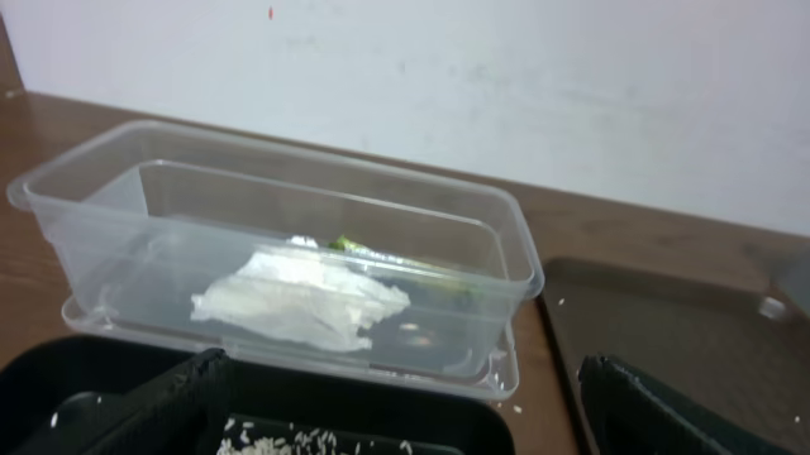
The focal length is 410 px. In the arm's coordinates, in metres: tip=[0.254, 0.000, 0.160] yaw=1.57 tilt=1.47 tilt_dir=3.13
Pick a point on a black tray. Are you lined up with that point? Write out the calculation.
Black tray: pixel (77, 365)
Where the gripper would land if lowered vertically: below the image
Gap right in the image ~ -0.167 m
Gap up in the image ~ 0.094 m
Image right, in the arm's axes = (cos(yaw), sin(yaw)) = (cos(1.57), sin(1.57)) = (0.001, 1.000)
Image up, in the arm's axes = (-sin(yaw), cos(yaw)) = (-1.000, 0.001)
Move = gap right * image right + gap up * image up = -0.167 * (0.001, 1.000) + 0.094 * (-1.000, 0.001) = (-0.094, -0.167) m
Target = tip + move = (0.254, 0.000) + (-0.094, -0.167) = (0.160, -0.167) m
Length of the move = sqrt((-0.094)**2 + (-0.167)**2) = 0.192 m
Lined up (within 0.02 m)? 0.192 >= 0.02, so no
